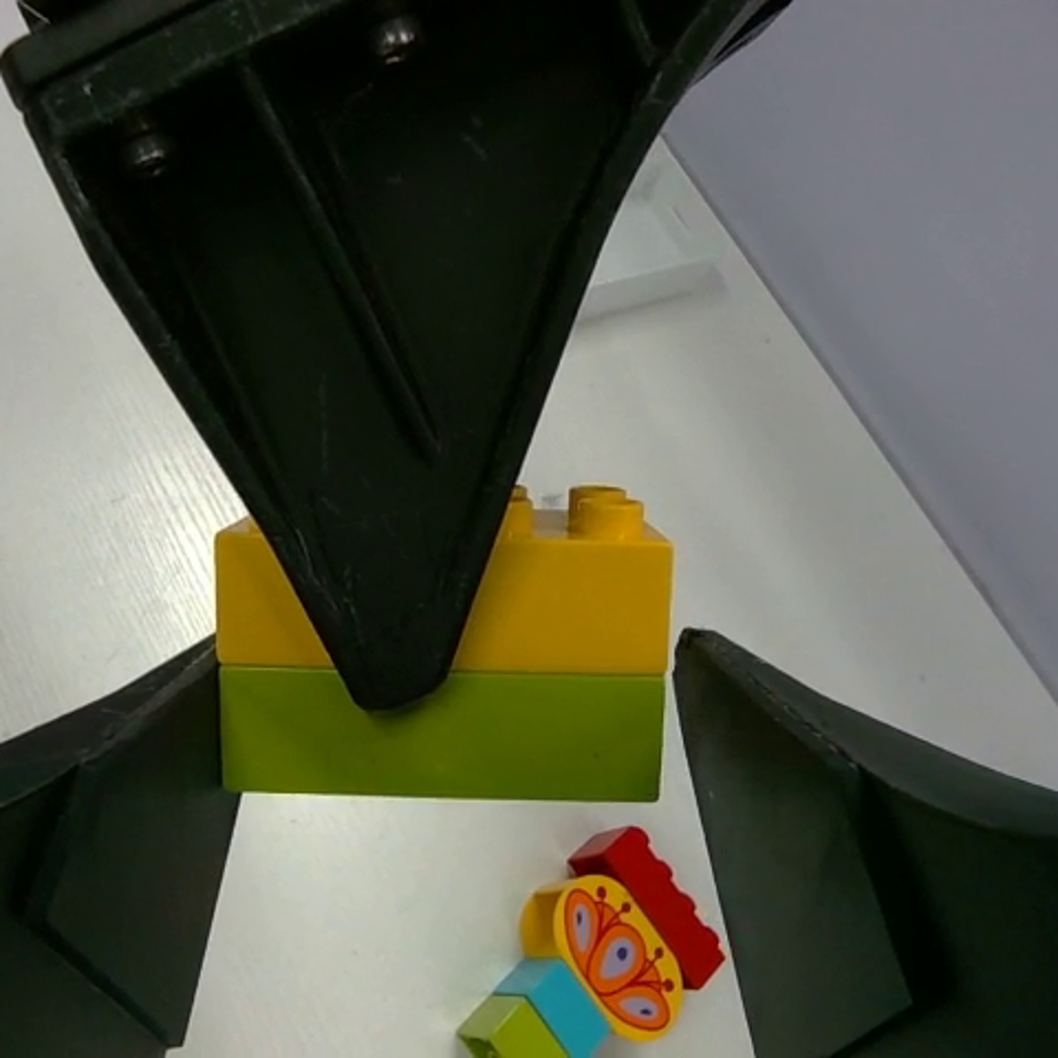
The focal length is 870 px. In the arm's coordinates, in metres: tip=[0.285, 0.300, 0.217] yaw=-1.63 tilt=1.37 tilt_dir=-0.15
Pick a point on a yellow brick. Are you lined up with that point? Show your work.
Yellow brick: pixel (576, 585)
Where the gripper would land if lowered vertically: (464, 647)
Error right in the picture ~ 0.003 m
Error up in the picture ~ -0.003 m
Picture right, in the arm's axes = (cos(yaw), sin(yaw)) = (cos(-1.63), sin(-1.63)) = (-0.059, -0.998)
Picture up, in the arm's axes = (-sin(yaw), cos(yaw)) = (0.998, -0.059)
Move = error right * picture right + error up * picture up = 0.003 * (-0.059, -0.998) + (-0.003) * (0.998, -0.059) = (-0.003, -0.003) m
Goal = tip + move = (0.285, 0.300) + (-0.003, -0.003) = (0.282, 0.297) m
Length of the move = sqrt((-0.003)**2 + (-0.003)**2) = 0.004 m
Lined up (within 0.02 m)? 0.004 < 0.02, so yes
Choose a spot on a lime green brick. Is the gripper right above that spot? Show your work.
Lime green brick: pixel (503, 737)
Where the gripper would land if lowered vertically: (464, 647)
Error right in the picture ~ -0.001 m
Error up in the picture ~ -0.020 m
Picture right, in the arm's axes = (cos(yaw), sin(yaw)) = (cos(-1.63), sin(-1.63)) = (-0.059, -0.998)
Picture up, in the arm's axes = (-sin(yaw), cos(yaw)) = (0.998, -0.059)
Move = error right * picture right + error up * picture up = -0.001 * (-0.059, -0.998) + (-0.020) * (0.998, -0.059) = (-0.020, 0.002) m
Goal = tip + move = (0.285, 0.300) + (-0.020, 0.002) = (0.265, 0.302) m
Length of the move = sqrt((-0.020)**2 + 0.002**2) = 0.02010 m
Lined up (within 0.02 m)? 0.02010 >= 0.02, so no
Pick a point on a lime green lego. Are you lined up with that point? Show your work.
Lime green lego: pixel (503, 1026)
Where the gripper would land if lowered vertically: (464, 647)
Error right in the picture ~ 0.091 m
Error up in the picture ~ -0.063 m
Picture right, in the arm's axes = (cos(yaw), sin(yaw)) = (cos(-1.63), sin(-1.63)) = (-0.059, -0.998)
Picture up, in the arm's axes = (-sin(yaw), cos(yaw)) = (0.998, -0.059)
Move = error right * picture right + error up * picture up = 0.091 * (-0.059, -0.998) + (-0.063) * (0.998, -0.059) = (-0.068, -0.087) m
Goal = tip + move = (0.285, 0.300) + (-0.068, -0.087) = (0.217, 0.213) m
Length of the move = sqrt((-0.068)**2 + (-0.087)**2) = 0.110 m
Lined up (within 0.02 m)? 0.110 >= 0.02, so no
